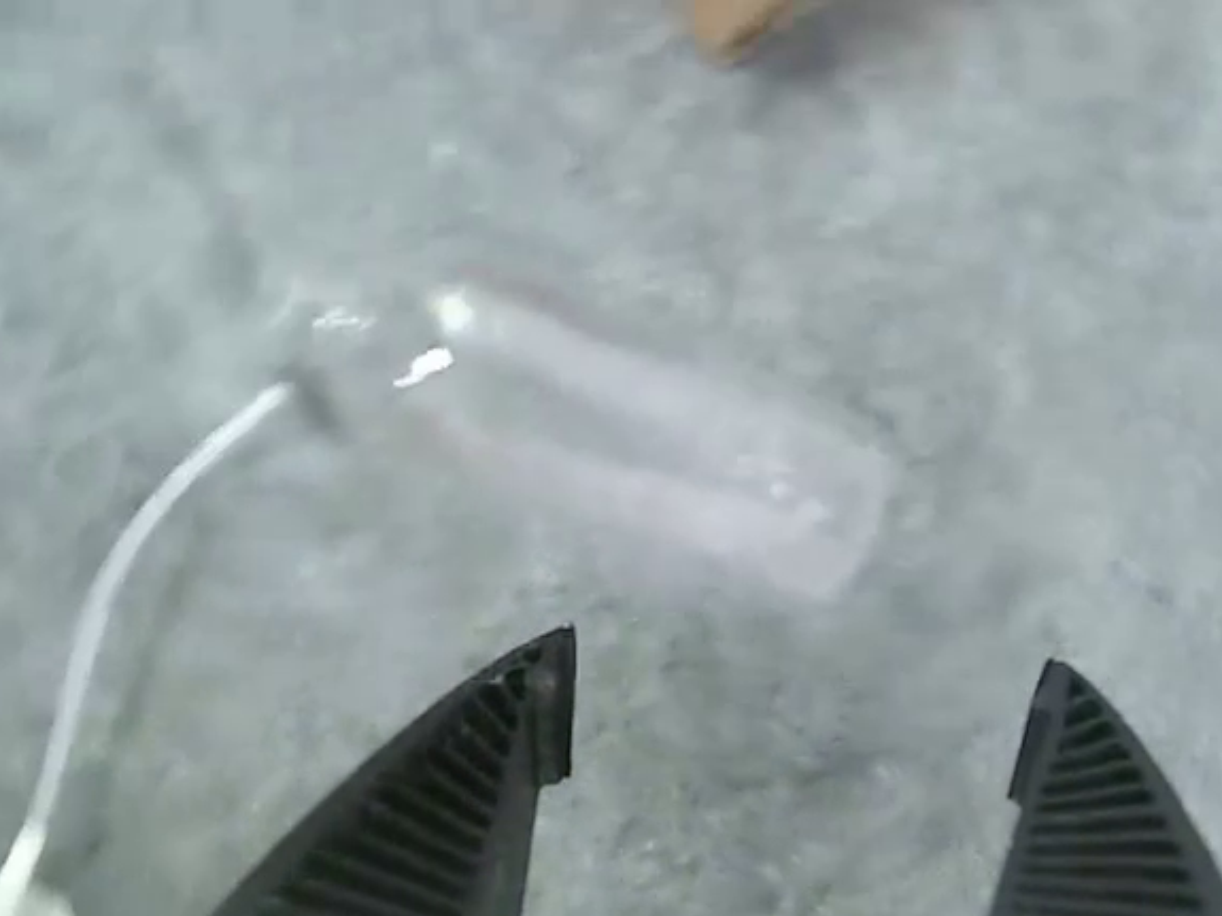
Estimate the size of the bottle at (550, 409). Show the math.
Real span ≈ 13.4 cm
Opposite edges: (309, 323), (878, 526)
Span in pixels = √((878 − 309)² + (526 − 323)²) = 604 px
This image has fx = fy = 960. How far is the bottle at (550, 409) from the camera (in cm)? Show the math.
Distance from the camera = focal length × real span / span in pixels = 960 × 13.4 / 604 = 21.3 cm
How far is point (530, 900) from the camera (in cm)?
21.4
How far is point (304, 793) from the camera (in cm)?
19.4
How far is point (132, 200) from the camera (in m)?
0.174
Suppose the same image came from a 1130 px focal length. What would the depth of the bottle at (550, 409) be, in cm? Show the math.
Distance from the camera = focal length × real span / span in pixels = 1130 × 13.4 / 604 = 25.1 cm
